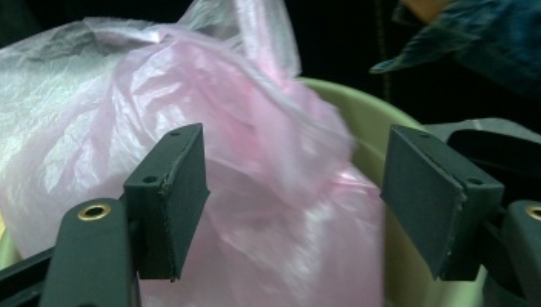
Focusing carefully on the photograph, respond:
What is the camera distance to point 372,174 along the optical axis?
0.742 ft

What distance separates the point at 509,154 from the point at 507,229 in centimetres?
48.9

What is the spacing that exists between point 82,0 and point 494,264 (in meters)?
1.502

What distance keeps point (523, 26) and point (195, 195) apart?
32.8 cm

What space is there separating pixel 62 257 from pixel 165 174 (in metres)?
0.028

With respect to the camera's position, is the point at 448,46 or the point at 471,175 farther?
the point at 448,46

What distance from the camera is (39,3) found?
127.9 centimetres

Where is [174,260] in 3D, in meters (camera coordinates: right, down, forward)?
(-0.024, 0.026, 0.083)

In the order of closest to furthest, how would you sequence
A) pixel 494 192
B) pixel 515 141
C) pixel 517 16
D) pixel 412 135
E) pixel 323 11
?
pixel 494 192
pixel 412 135
pixel 517 16
pixel 515 141
pixel 323 11

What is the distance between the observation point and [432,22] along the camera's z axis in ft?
0.946

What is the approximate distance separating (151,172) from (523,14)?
13.37 inches

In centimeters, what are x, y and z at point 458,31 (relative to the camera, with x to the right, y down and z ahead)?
(16.3, -10.6, 28.6)

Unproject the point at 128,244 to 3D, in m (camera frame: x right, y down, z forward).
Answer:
(-0.028, 0.018, 0.065)

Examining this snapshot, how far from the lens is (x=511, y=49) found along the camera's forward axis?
296 mm

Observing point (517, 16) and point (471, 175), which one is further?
point (517, 16)

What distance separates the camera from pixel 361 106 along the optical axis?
0.218m

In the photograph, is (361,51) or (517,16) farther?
(361,51)

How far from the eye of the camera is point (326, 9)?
99.3cm

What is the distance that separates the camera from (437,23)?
28.5cm

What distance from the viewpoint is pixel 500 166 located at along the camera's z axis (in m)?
0.452

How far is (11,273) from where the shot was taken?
6.7cm

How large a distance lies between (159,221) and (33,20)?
1586 millimetres

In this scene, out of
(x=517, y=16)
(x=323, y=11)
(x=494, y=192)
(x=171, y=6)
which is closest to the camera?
(x=494, y=192)
